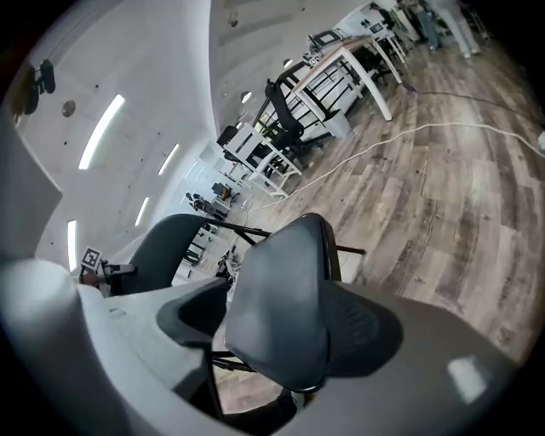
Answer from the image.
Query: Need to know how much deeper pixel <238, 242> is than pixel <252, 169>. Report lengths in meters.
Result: Around 0.7m deeper.
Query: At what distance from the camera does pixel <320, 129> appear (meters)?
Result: It's roughly 1.7m from the lens.
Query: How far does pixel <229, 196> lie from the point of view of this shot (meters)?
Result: I'd estimate 5.2m.
